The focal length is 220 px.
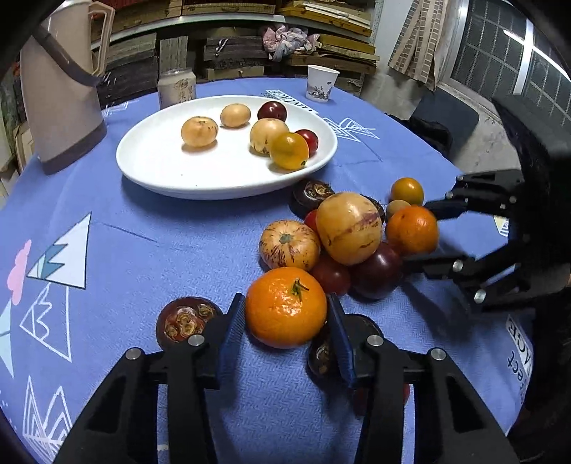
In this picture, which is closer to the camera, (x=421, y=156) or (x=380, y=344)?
(x=380, y=344)

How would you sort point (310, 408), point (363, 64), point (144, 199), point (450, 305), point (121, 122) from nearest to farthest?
point (310, 408) < point (450, 305) < point (144, 199) < point (121, 122) < point (363, 64)

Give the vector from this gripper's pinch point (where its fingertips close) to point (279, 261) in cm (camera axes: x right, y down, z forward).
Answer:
(-0.4, -2.4, 0.4)

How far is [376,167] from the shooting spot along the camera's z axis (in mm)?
266

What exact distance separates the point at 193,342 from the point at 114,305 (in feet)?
0.32

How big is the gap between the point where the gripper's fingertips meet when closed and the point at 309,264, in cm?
2.7

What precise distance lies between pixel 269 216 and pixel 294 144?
7.3 cm

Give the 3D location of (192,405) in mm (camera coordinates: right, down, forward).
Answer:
(-27, 46, 46)

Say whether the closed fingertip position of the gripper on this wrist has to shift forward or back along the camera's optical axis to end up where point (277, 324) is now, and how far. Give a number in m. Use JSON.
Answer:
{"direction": "back", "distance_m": 0.031}

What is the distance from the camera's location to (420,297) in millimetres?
154

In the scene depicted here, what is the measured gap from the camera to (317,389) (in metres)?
0.11

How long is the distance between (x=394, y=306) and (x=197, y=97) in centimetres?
51.0

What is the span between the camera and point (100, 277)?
0.415ft

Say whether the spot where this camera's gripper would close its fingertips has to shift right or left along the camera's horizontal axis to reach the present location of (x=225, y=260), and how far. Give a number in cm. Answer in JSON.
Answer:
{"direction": "left", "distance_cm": 4.4}

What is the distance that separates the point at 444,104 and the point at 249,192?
1470mm

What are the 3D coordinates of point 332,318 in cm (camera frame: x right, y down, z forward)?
(2.3, 3.9, 10.6)

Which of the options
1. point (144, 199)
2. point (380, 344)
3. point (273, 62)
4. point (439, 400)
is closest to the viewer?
point (439, 400)

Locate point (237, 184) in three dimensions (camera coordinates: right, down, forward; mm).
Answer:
(-34, -41, 147)

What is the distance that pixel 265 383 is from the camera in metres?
0.11

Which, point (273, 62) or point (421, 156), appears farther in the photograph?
point (273, 62)

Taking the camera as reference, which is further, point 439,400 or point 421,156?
point 421,156

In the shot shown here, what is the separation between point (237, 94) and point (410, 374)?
0.52 metres

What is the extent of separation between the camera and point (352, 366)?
0.221 feet

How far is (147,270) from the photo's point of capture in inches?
5.46

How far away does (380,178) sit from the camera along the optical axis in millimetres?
250

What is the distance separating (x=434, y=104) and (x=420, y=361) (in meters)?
1.53

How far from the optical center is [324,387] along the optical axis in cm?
10.9
